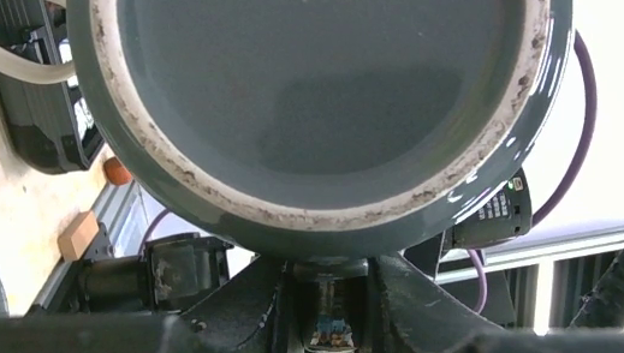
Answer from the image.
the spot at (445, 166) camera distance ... 9.4 cm
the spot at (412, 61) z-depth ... 9.8 cm
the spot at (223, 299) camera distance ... 8.7 cm
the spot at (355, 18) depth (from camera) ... 9.8 cm
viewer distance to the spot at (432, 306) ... 8.2 cm
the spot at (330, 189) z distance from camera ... 9.8 cm
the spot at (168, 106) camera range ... 10.0 cm
